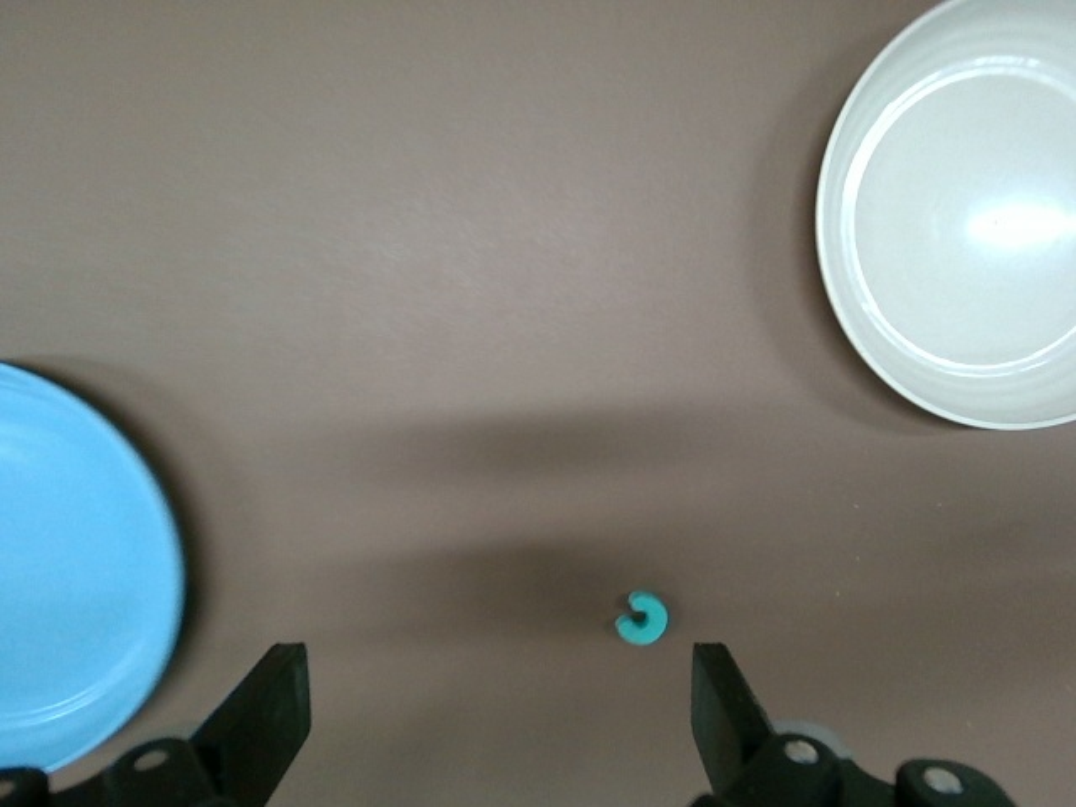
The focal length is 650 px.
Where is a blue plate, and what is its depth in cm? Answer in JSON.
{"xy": [91, 555], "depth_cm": 30.4}
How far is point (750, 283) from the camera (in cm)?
31.5
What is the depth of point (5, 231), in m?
0.295
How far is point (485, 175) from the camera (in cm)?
30.3
